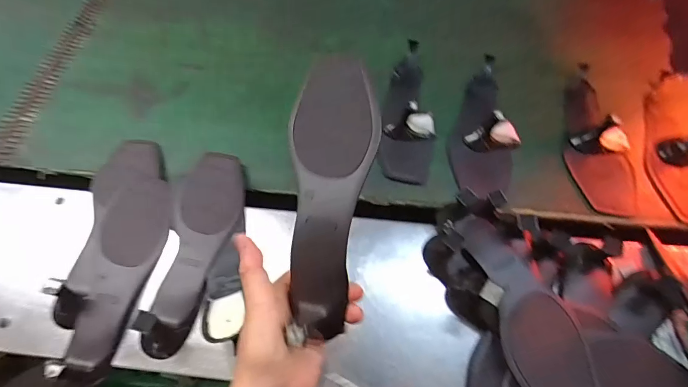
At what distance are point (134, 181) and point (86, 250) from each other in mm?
104

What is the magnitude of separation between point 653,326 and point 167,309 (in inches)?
20.11

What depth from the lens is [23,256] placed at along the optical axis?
450mm

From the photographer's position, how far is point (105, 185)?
1.611 ft

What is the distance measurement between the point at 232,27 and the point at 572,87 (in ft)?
1.917

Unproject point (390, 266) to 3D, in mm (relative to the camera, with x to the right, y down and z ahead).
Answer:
(56, 87, 441)

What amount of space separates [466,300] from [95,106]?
0.599m

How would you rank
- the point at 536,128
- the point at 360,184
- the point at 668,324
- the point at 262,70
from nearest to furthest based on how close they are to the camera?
the point at 360,184, the point at 668,324, the point at 536,128, the point at 262,70

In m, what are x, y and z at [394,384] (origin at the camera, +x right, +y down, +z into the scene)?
(0.052, 0.196, 0.380)

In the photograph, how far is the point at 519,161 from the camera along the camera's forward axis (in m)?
0.521

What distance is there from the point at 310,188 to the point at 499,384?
0.273m

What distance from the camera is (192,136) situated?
0.552 metres

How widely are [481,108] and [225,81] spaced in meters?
0.404

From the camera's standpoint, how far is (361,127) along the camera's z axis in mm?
306

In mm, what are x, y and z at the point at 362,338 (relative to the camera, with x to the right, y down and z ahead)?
(21, 158, 403)

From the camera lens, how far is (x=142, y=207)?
0.471 meters

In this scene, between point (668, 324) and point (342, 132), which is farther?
point (668, 324)

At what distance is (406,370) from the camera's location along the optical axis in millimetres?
389

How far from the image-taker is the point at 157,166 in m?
0.517

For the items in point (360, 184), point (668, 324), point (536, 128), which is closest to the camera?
point (360, 184)

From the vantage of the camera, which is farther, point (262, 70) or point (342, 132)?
point (262, 70)

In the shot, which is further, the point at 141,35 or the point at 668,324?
the point at 141,35

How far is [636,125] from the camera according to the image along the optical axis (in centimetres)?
55.7
